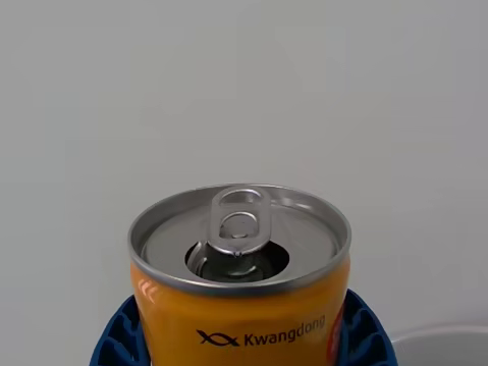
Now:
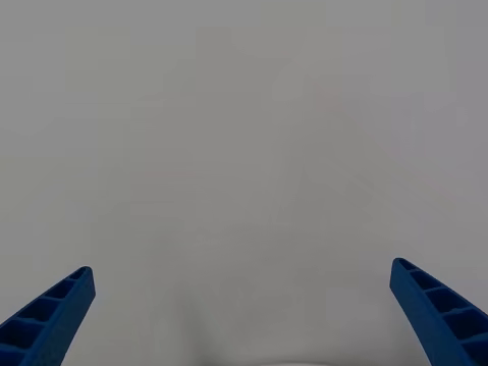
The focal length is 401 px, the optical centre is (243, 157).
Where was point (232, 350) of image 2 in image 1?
[385, 315]
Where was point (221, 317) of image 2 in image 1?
[374, 295]
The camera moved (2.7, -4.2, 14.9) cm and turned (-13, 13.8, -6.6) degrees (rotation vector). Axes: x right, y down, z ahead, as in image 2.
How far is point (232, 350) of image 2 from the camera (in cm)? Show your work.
Match in image 1: (385, 315)
Lens distortion: small
With the camera's turn undone = (385, 315) rotated by (13, -13.8, 6.6) degrees = (266, 220)
Parallax in y = 220 − 350 = -130 px
Pixels from centre = 220 − 157 = 63 px
Depth = (focal length × move down − pixels from centre × move ahead) ÷ parallax = (401 × (-4.2) − 63 × 14.9) ÷ (-130) = (-1684.2 − 938.7) ÷ (-130) = -2622.9 ÷ (-130) = 20.2 cm
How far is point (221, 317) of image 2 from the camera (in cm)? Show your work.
Match in image 1: (374, 295)
Lens distortion: small
With the camera's turn undone = (374, 295) rotated by (13, -13.8, 6.6) degrees = (259, 203)
Parallax in y = 203 − 317 = -114 px
Pixels from centre = 203 − 157 = 46 px
Depth = (focal length × move down − pixels from centre × move ahead) ÷ parallax = (401 × (-4.2) − 46 × 14.9) ÷ (-114) = (-1684.2 − 685.4) ÷ (-114) = -2369.6 ÷ (-114) = 20.8 cm
